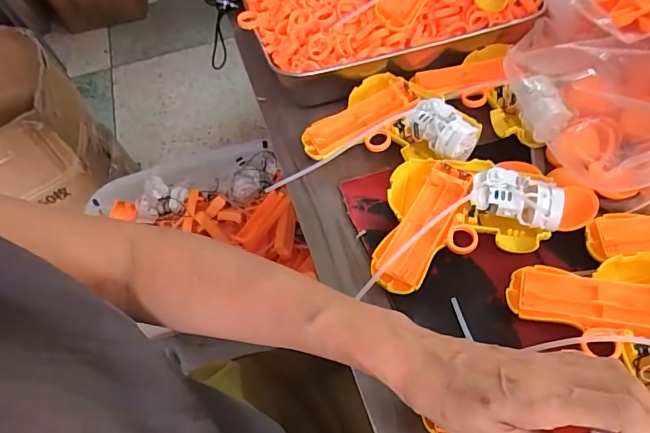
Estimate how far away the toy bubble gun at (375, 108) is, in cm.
42.8
